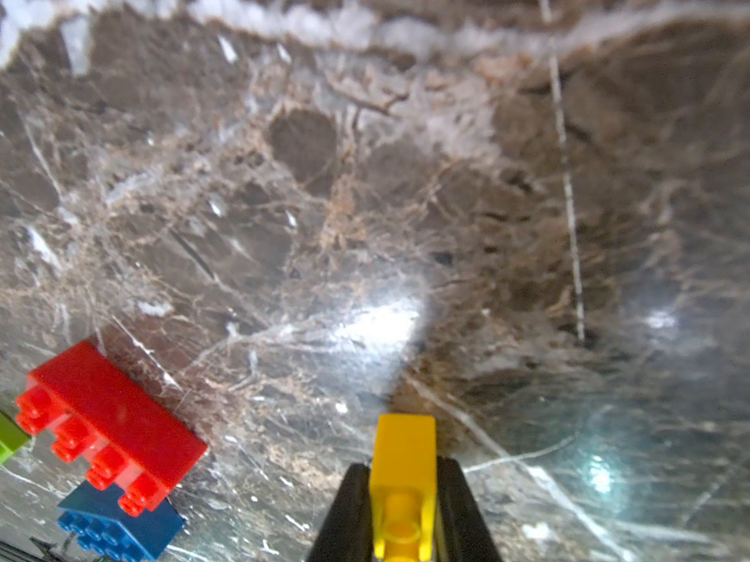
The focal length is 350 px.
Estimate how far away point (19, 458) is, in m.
0.244
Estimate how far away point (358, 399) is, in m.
0.103
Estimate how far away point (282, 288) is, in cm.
9.3
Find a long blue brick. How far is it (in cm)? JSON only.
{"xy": [122, 537], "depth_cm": 17.4}
